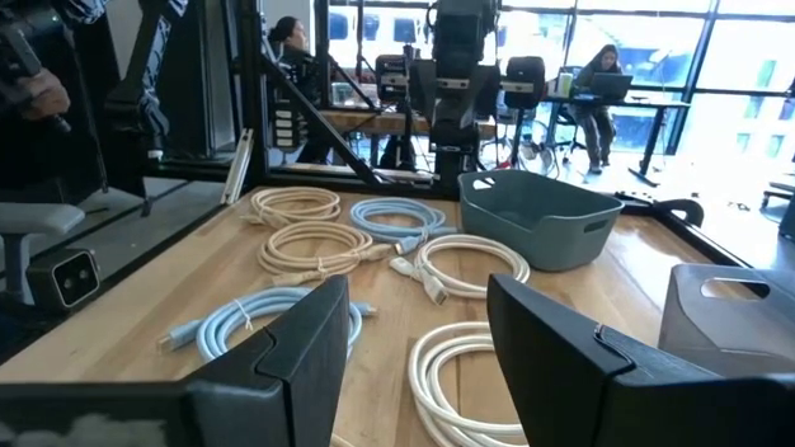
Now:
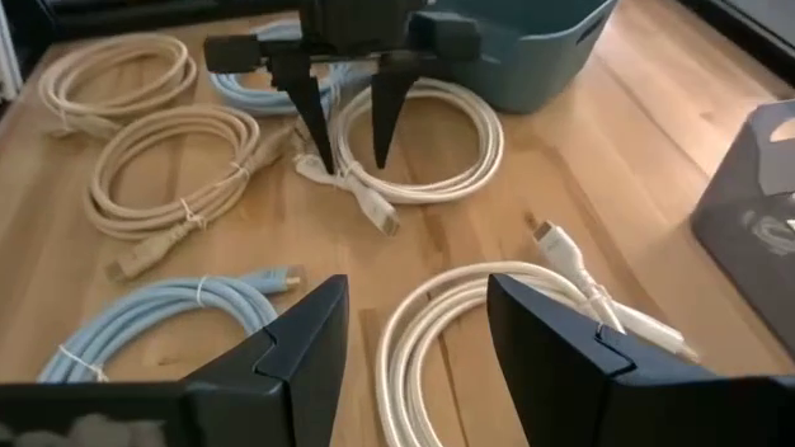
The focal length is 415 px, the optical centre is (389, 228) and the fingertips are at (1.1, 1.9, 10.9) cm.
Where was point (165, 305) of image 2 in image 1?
[294, 300]
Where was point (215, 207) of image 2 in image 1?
[336, 269]
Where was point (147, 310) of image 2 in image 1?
[280, 300]
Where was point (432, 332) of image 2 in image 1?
[451, 351]
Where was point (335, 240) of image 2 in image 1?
[403, 302]
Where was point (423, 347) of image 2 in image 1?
[443, 357]
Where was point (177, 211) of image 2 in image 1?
[314, 263]
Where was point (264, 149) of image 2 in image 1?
[373, 250]
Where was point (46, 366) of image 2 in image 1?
[212, 314]
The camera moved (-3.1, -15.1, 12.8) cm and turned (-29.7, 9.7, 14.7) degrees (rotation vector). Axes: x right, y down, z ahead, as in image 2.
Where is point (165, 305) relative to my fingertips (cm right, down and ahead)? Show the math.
Match in image 1: (294, 300)
Lens distortion: small
Corrected for the turn = (294, 300) rotated by (29.7, -9.7, -14.7) degrees = (206, 113)
Shift in y = 113 - 305 = -192 px
Pixels from centre = 113 - 228 = -115 px
Depth = (focal length × move down - pixels from centre × move ahead) / shift = (415 × (-15.1) - (-115) × 12.8) / (-192) = (-6266.5 - (-1472)) / (-192) = -4794.5 / (-192) = 25.0 cm
Right of the camera ≈ -13.7 cm
Down from the camera ≈ 4.7 cm
Offset = (right, down, depth) - fingertips = (-13.7, 4.7, 25.0) - (1.1, 1.9, 10.9) = (-14.8, 2.8, 14.1) cm
Is that point where the fingertips would close? no
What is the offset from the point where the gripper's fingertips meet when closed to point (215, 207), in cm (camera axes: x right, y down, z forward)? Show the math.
Match in image 1: (336, 269)
Lens distortion: small
Corrected for the turn = (336, 269) rotated by (29.7, -9.7, -14.7) degrees = (238, 67)
Shift in y = 67 - 207 = -140 px
Pixels from centre = 67 - 228 = -161 px
Depth = (focal length × move down - pixels from centre × move ahead) / shift = (415 × (-15.1) - (-161) × 12.8) / (-140) = (-6266.5 - (-2060.8)) / (-140) = -4205.7 / (-140) = 30.0 cm
Right of the camera ≈ -12.8 cm
Down from the camera ≈ -1.5 cm
Offset = (right, down, depth) - fingertips = (-12.8, -1.5, 30.0) - (1.1, 1.9, 10.9) = (-13.9, -3.4, 19.1) cm
Is that point where the fingertips would close? no
